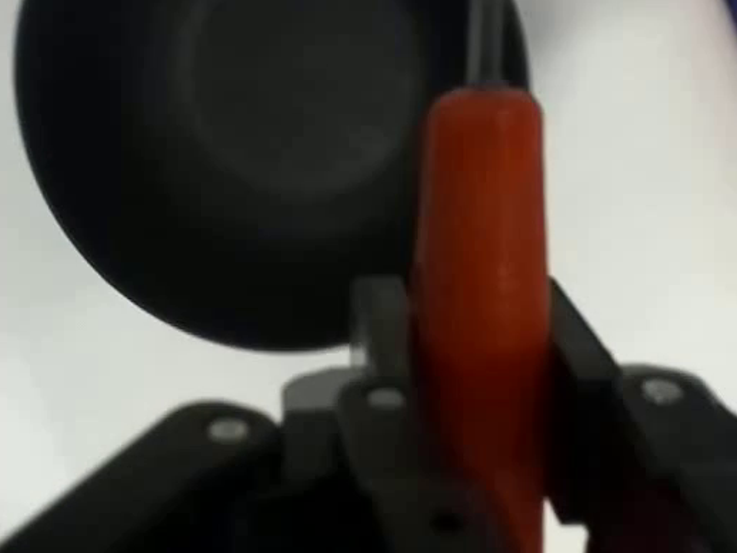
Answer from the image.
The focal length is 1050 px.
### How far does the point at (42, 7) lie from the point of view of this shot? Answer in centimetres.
35.9

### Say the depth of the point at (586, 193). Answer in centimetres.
37.3

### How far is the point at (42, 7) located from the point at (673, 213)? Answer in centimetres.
22.8

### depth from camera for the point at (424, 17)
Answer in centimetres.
36.5

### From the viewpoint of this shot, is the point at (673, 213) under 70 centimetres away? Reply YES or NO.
YES.

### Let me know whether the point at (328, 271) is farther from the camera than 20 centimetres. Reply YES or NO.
YES.

